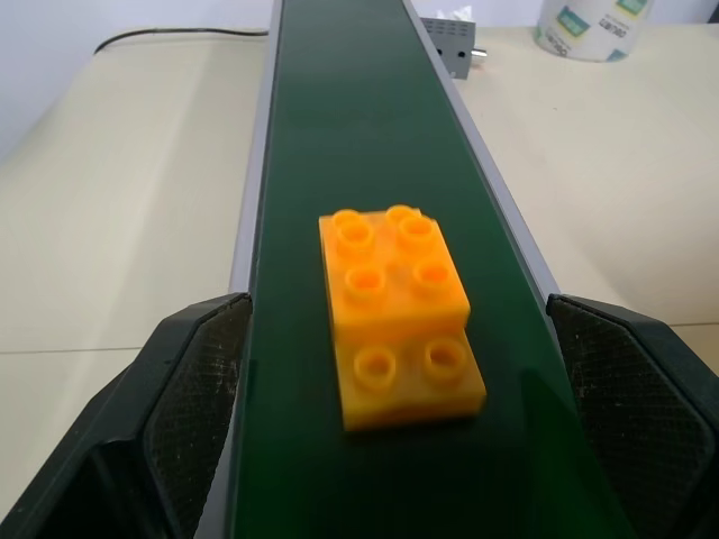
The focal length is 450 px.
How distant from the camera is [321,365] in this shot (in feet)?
0.352

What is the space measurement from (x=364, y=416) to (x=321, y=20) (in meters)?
0.255

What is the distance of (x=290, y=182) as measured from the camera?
0.498ft

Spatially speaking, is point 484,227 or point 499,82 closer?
point 484,227

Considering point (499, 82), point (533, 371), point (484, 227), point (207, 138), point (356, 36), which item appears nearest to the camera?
point (533, 371)

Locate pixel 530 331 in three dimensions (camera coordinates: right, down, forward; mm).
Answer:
(43, 15, 114)

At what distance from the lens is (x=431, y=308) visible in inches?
3.71

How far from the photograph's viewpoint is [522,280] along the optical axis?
4.94 inches

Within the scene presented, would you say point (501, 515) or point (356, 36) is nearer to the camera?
point (501, 515)

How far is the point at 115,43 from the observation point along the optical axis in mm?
428

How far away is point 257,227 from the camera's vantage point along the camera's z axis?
0.445 ft

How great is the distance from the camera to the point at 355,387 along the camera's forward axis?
0.299 ft

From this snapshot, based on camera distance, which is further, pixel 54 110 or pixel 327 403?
pixel 54 110

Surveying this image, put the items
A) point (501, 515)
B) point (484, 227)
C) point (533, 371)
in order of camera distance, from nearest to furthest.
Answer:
point (501, 515)
point (533, 371)
point (484, 227)

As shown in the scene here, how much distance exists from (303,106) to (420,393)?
143 mm

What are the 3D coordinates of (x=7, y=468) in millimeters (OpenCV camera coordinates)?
(-127, 70, 157)

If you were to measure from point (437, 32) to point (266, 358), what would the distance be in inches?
13.71

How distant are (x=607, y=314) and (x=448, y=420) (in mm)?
38

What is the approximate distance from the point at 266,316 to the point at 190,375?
45mm

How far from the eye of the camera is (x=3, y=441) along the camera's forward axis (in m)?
0.163

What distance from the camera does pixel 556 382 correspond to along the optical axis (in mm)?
102

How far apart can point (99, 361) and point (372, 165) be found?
141 millimetres

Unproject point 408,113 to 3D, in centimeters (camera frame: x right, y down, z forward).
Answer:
(2.0, -6.7, 18.8)
